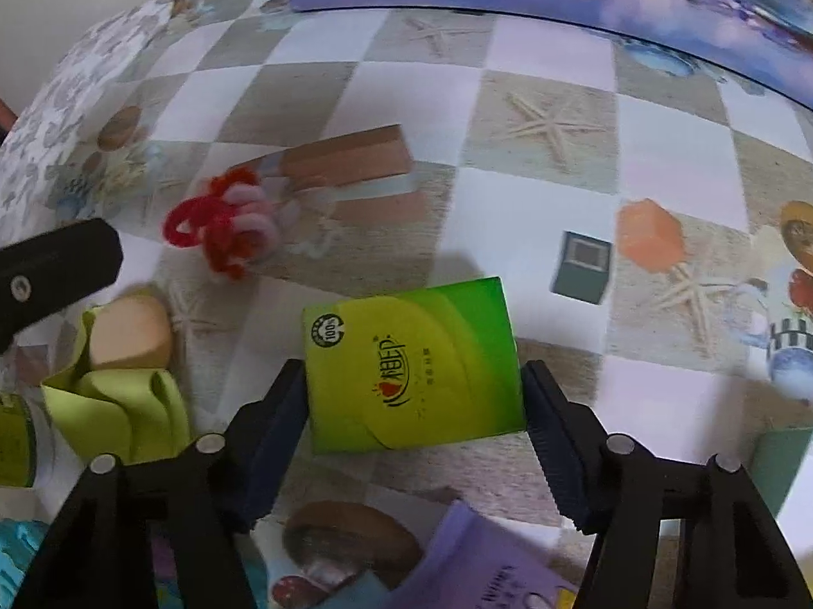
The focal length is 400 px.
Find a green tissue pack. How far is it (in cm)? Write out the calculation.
Location: (414, 365)
Edges: (307, 383), (516, 354)
Size in pixels = sqrt((516 - 307)^2 + (383 - 354)^2) = 211 px
True size ≈ 6.0 cm
Distance from the camera = focal length * true size / size in pixels = 400 * 6.0 / 211 = 11.4 cm
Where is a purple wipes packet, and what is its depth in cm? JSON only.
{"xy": [469, 580], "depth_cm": 8.4}
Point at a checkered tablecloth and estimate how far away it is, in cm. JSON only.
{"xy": [546, 208], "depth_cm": 14.3}
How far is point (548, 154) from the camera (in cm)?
15.2
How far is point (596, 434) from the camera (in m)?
0.077
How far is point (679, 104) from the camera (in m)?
0.152
